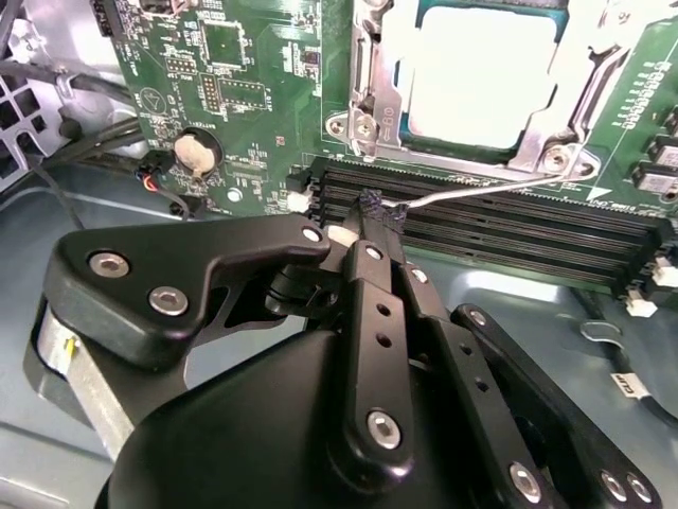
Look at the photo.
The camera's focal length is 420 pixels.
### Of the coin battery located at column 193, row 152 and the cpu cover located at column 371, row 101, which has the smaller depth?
The cpu cover.

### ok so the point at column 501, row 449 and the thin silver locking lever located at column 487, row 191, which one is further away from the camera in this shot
The thin silver locking lever located at column 487, row 191.

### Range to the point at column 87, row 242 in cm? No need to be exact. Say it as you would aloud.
Seven centimetres.

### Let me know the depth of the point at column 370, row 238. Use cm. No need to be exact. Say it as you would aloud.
Thirteen centimetres.

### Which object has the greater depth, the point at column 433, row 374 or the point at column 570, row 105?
The point at column 570, row 105.

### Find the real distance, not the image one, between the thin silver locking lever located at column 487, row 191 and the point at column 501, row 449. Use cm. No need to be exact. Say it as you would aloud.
Twelve centimetres.

